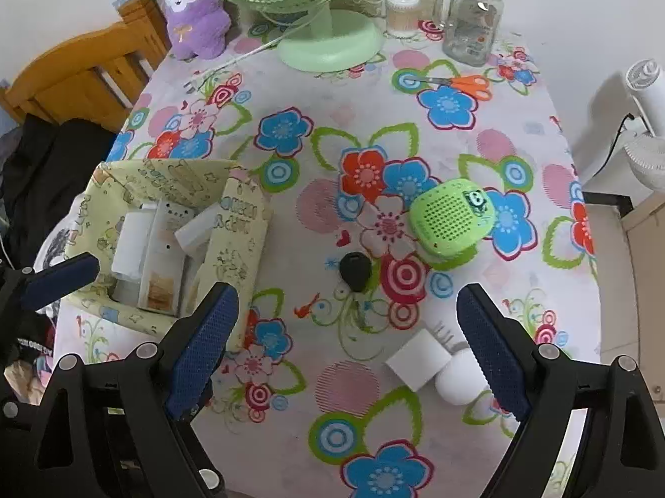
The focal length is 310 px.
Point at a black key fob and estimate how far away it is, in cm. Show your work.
Pixel: (356, 271)
Edges: (356, 251), (356, 292)
Span in the image = 292 − 251 = 41 px
Real span ≈ 4.0 cm
Depth = focal length × real span ÷ span in the image = 310 × 4.0 ÷ 41 = 30.2 cm
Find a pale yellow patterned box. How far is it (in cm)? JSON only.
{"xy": [244, 232], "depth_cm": 26.1}
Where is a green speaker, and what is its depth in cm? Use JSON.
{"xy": [452, 215], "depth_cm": 30.7}
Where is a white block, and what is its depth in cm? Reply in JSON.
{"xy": [420, 360], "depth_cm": 23.4}
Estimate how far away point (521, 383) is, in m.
0.061
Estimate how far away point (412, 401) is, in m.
0.236
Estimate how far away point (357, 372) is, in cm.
25.3
